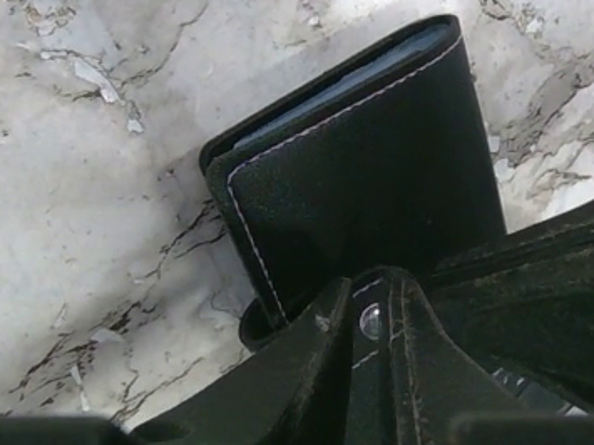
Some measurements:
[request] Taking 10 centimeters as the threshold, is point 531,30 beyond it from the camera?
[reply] Yes.
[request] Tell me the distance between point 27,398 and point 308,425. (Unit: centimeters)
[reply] 9.4
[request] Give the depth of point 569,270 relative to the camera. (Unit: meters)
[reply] 0.131
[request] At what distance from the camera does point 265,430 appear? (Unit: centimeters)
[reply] 7.4
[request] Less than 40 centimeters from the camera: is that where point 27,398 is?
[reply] Yes.
